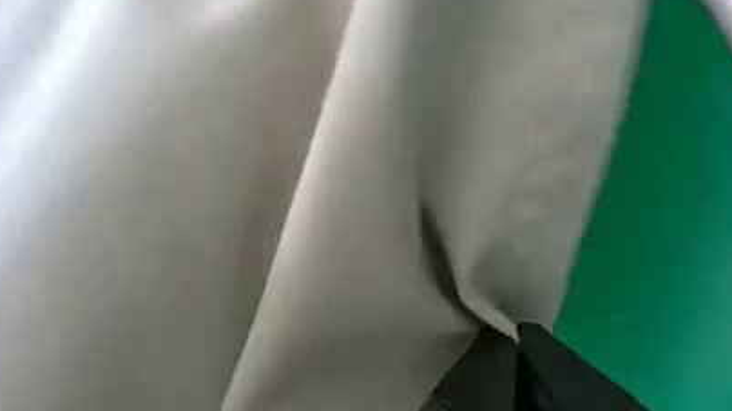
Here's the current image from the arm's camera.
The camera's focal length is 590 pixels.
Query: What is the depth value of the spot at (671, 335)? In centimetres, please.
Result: 23.2
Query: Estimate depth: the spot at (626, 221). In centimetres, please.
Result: 25.8
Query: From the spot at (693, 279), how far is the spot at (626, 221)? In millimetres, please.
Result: 39
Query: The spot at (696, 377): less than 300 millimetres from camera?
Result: yes
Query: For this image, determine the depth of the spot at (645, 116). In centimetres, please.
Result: 27.0
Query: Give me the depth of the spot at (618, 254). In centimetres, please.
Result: 25.4
